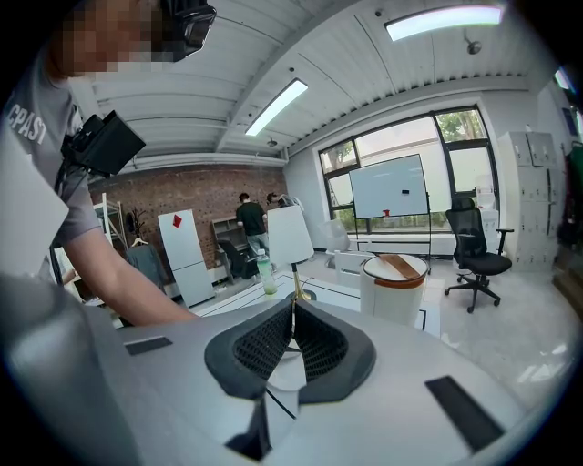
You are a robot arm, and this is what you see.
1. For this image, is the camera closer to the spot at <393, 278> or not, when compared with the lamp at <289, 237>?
yes
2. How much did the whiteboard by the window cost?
Can't tell from the photo.
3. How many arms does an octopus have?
Eight arms.
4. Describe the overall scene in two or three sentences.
This is a bright indoor workspace with a brick wall at the back, large windows and long ceiling lights. A person in a grey shirt stands close to the camera on the left, and other people are in the background. A dark gripper reaches toward a white table, with a whiteboard and a black chair further back on the right.
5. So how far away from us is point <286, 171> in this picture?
3.71 m
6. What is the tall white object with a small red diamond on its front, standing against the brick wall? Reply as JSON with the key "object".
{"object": "refrigerator"}
